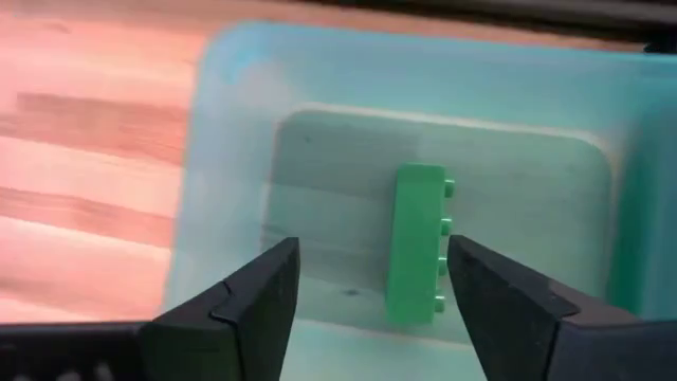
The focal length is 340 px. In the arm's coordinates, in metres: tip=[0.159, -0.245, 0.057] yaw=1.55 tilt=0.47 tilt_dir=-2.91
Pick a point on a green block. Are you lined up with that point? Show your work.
Green block: at (415, 300)
Going straight down, the gripper lands at: (383, 240)
Offset right in the image ~ 0.014 m
Offset up in the image ~ -0.025 m
Image right, in the arm's axes = (cos(yaw), sin(yaw)) = (cos(1.55), sin(1.55)) = (0.021, 1.000)
Image up, in the arm's axes = (-sin(yaw), cos(yaw)) = (-1.000, 0.021)
Move = offset right * image right + offset up * image up = 0.014 * (0.021, 1.000) + (-0.025) * (-1.000, 0.021) = (0.025, 0.013) m
New position = tip + move = (0.159, -0.245) + (0.025, 0.013) = (0.184, -0.232) m
Length of the move = sqrt(0.025**2 + 0.013**2) = 0.028 m
Lined up (within 0.02 m)? 0.028 >= 0.02, so no
